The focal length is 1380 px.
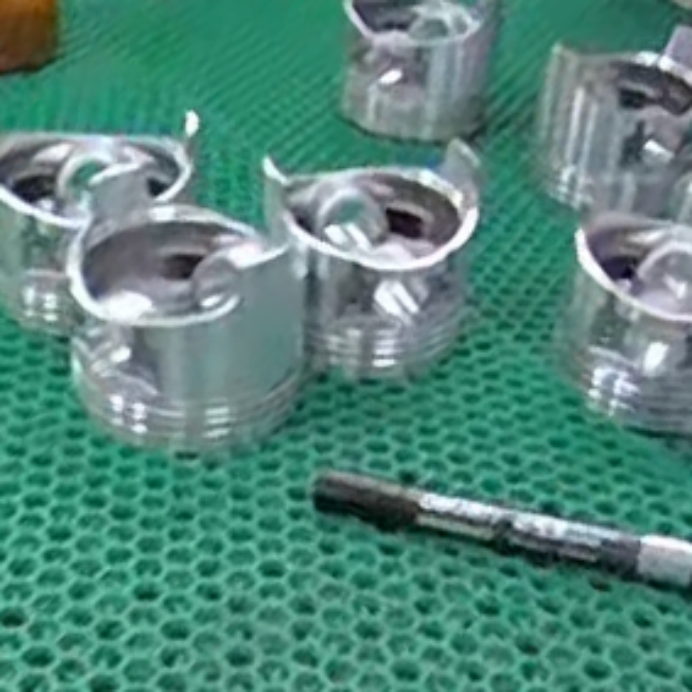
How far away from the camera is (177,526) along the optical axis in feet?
1.58

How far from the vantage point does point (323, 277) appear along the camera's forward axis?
0.55 metres

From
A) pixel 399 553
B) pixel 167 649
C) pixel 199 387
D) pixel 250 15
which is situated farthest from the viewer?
pixel 250 15

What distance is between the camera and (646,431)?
1.795 ft

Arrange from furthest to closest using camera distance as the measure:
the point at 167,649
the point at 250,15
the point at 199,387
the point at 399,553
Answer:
the point at 250,15 → the point at 199,387 → the point at 399,553 → the point at 167,649

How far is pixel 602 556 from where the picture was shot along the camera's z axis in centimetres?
46.1

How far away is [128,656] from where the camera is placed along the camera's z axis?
42.6 centimetres

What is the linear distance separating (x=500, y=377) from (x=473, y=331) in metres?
0.04

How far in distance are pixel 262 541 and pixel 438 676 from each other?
0.275ft

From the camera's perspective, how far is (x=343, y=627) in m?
0.44

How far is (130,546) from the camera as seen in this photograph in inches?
18.47

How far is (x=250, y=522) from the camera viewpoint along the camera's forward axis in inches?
19.04

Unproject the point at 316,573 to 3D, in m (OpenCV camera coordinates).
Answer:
(-0.010, 0.077, 0.464)

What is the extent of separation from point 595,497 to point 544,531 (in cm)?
5.0

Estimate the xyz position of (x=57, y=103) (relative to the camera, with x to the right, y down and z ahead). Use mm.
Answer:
(-197, -164, 980)

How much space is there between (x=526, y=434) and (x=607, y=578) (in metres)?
0.09

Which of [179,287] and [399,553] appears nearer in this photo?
[399,553]

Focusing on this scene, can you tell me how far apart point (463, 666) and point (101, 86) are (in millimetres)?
661

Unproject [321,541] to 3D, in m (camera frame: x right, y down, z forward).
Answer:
(-0.008, 0.068, 0.476)

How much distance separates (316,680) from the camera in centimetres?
42.1

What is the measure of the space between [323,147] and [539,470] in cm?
49.2
